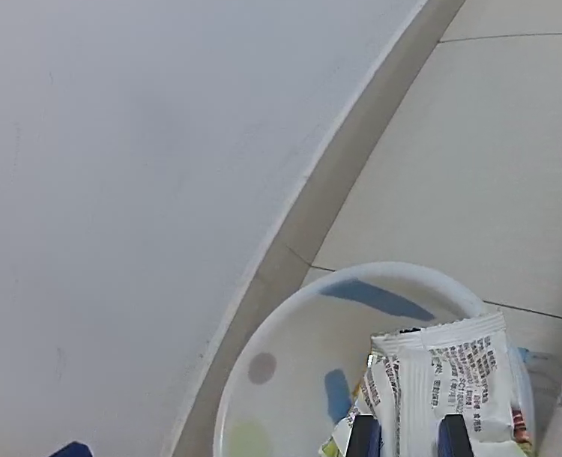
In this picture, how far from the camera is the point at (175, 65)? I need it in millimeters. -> roughly 581 millimeters
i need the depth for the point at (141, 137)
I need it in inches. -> roughly 22 inches
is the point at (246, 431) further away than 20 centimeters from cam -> yes
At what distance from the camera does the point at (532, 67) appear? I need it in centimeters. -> roughly 70 centimeters
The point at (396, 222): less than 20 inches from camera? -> no
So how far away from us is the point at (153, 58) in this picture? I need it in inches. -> roughly 22 inches
